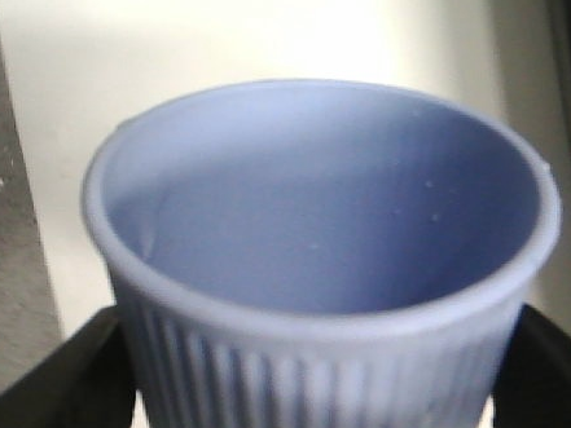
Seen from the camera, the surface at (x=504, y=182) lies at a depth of 125 millimetres.
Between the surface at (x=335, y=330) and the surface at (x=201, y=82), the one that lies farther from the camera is the surface at (x=201, y=82).
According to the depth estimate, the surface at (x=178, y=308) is 82 millimetres from the camera.
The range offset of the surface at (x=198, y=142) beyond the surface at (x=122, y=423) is 35 millimetres.
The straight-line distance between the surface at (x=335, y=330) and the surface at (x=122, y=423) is 48 millimetres.
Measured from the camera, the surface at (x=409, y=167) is 150 millimetres away.
